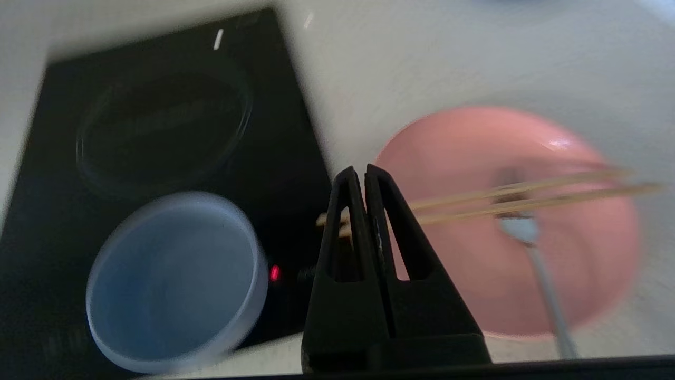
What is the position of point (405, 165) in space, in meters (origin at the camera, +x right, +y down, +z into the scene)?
(0.064, -0.026, 0.313)

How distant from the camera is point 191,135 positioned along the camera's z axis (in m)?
0.377

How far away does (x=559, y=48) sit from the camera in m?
0.404

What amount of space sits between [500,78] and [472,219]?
191 millimetres

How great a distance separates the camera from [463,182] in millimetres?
304

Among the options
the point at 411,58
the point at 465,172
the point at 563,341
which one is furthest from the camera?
the point at 411,58

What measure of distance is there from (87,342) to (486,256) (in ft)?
1.047

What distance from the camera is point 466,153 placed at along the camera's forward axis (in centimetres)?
31.3

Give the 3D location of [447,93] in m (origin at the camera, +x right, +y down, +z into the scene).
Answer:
(0.123, -0.111, 0.379)

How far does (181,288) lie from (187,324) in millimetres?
29

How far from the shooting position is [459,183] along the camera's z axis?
30.5 centimetres

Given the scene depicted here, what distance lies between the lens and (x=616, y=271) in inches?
9.40

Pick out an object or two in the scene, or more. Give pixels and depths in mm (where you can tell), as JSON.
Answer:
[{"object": "black glass cooktop", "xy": [158, 116]}, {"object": "small silver metal fork", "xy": [532, 248], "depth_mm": 267}]

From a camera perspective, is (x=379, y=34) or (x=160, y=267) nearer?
(x=160, y=267)

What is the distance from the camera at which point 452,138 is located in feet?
1.043

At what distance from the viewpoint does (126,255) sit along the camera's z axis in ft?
0.840

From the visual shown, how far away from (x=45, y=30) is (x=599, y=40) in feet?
2.556

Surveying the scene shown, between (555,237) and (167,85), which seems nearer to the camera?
(555,237)
